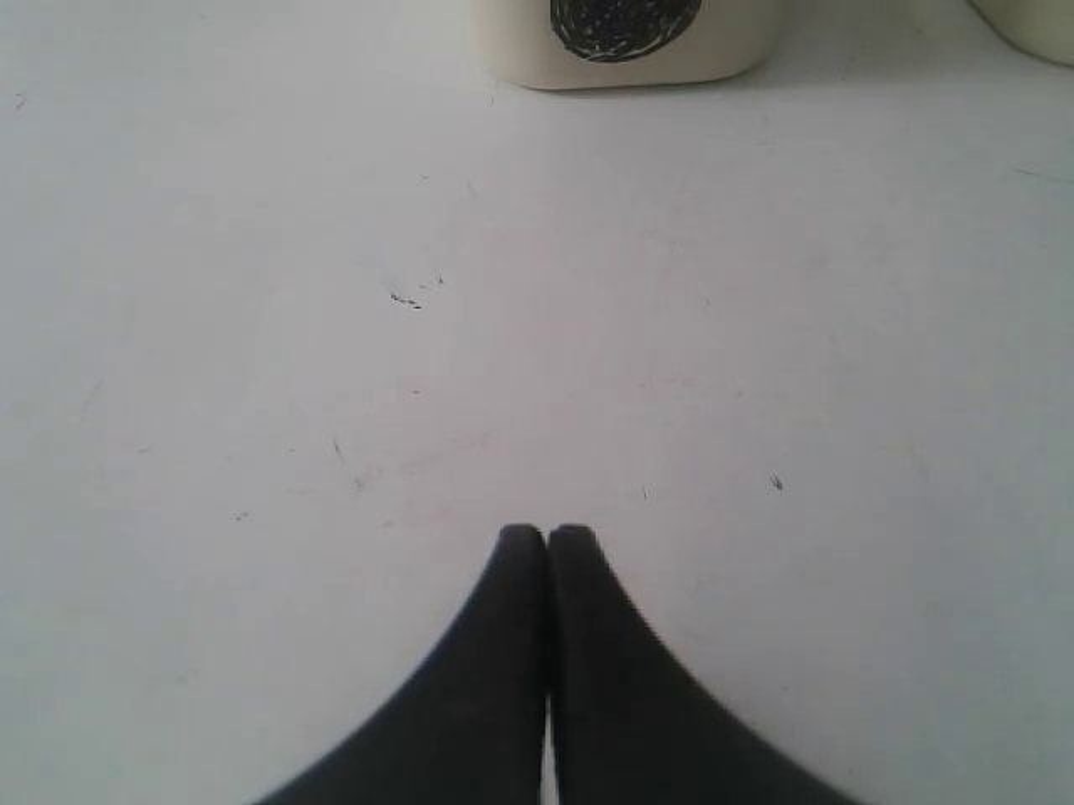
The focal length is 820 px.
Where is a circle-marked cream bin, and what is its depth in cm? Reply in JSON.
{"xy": [539, 42], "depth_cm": 38.5}
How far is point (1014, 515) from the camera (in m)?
0.242
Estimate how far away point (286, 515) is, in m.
0.250
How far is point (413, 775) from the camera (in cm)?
6.2
